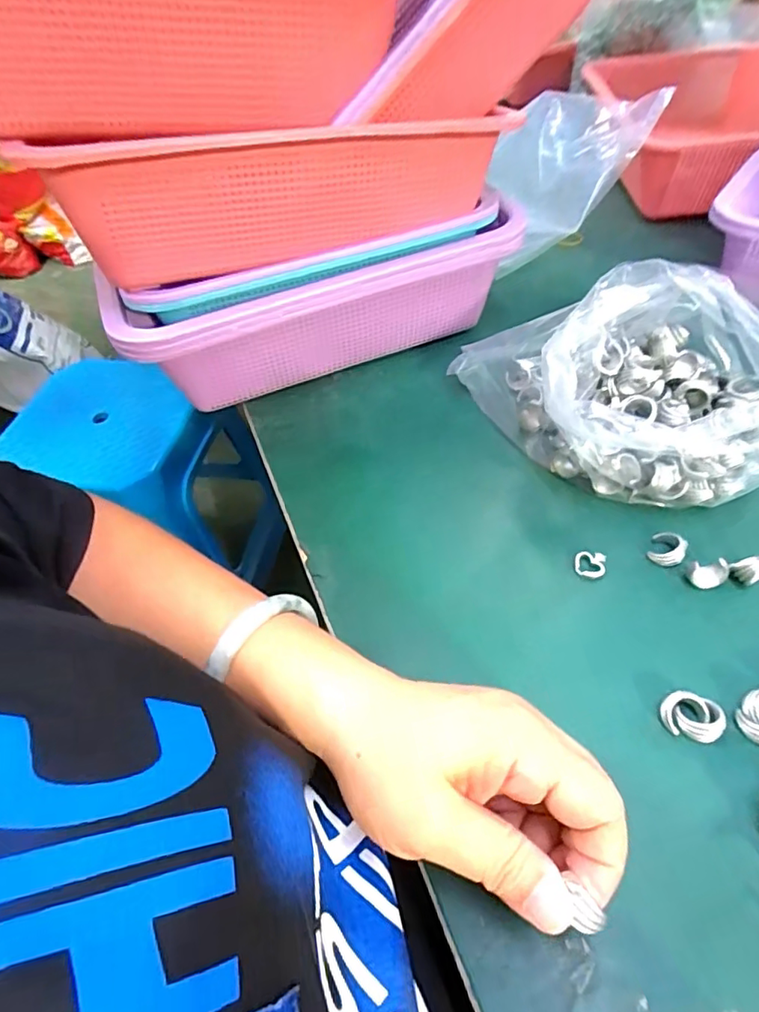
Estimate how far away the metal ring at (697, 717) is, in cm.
24.5
